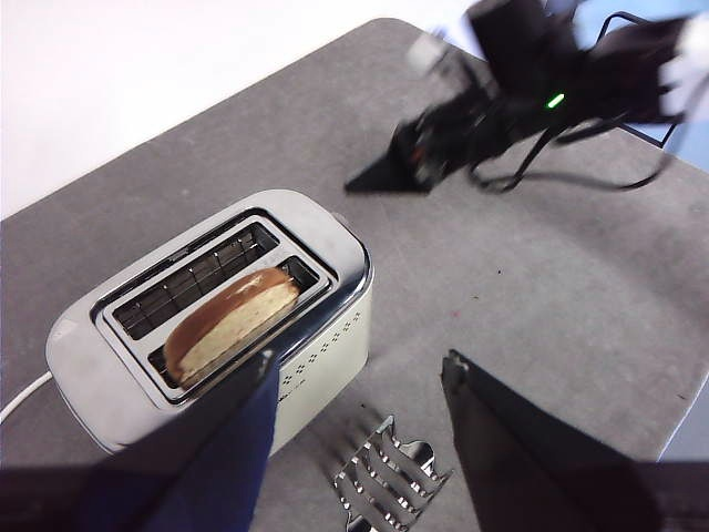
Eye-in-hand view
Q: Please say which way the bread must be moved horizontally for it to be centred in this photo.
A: right
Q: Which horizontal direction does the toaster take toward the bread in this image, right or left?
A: right
